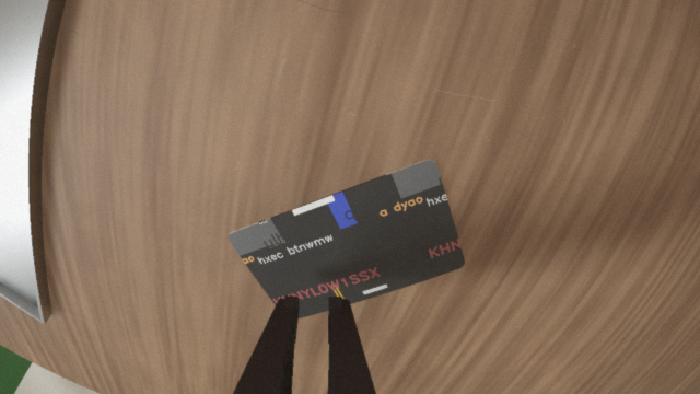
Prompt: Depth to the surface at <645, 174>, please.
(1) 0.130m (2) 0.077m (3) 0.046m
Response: 1

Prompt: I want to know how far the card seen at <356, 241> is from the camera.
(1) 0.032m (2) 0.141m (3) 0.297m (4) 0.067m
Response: 2

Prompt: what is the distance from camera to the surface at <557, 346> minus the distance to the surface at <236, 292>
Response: 0.030m

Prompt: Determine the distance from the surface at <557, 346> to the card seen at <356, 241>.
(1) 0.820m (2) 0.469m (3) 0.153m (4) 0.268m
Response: 3

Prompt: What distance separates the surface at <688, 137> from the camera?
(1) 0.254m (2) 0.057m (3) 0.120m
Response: 3

